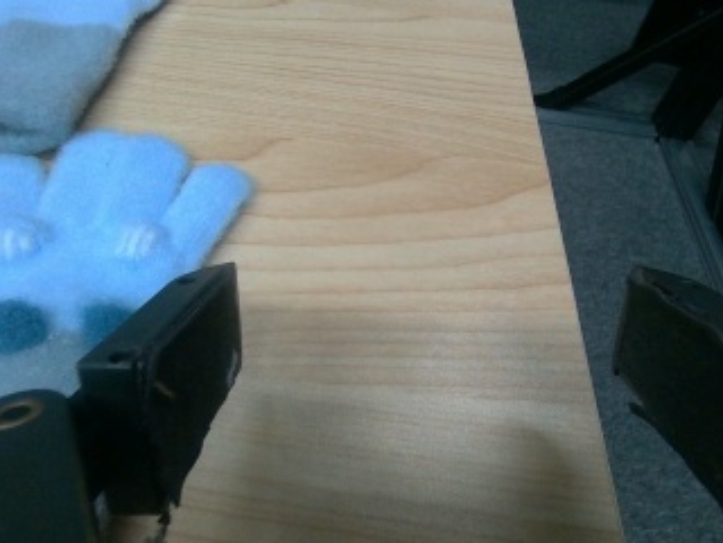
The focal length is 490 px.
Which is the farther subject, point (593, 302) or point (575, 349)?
point (593, 302)

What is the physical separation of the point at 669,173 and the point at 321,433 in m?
1.279

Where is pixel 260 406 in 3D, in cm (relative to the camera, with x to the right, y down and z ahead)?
(-2.3, 3.1, 11.3)

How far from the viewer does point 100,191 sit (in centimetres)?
13.5

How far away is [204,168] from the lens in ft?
0.481

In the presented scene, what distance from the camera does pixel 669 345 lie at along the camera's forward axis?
0.248 feet

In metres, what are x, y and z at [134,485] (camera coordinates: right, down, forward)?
(-0.031, 0.029, 0.068)

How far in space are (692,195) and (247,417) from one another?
1.257 meters

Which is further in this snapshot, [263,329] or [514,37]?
[514,37]

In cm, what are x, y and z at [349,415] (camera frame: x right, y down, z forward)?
(-0.3, 3.3, 11.4)

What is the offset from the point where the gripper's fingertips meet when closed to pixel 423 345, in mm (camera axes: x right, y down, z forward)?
(3, 12, 13)

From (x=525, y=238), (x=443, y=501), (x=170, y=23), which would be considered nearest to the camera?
(x=443, y=501)

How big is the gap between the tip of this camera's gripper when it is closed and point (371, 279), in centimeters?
2.6

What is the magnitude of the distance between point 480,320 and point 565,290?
28 mm

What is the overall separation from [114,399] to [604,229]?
1085mm

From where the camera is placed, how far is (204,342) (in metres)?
0.081

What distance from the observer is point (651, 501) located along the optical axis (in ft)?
2.293

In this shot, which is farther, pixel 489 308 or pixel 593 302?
pixel 593 302

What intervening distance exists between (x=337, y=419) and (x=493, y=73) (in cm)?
15.7

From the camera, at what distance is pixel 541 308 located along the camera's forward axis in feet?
0.437

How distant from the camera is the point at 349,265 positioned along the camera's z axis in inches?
5.42

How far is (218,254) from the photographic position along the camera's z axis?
0.137 metres

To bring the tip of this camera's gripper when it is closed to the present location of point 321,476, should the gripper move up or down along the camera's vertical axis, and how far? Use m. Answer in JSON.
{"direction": "down", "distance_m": 0.037}

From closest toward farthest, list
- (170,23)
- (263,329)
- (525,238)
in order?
(263,329) → (525,238) → (170,23)

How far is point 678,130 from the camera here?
3.863ft

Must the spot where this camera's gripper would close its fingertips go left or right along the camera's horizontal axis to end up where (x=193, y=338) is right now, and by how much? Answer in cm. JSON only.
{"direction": "left", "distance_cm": 3.9}

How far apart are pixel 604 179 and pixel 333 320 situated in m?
1.136
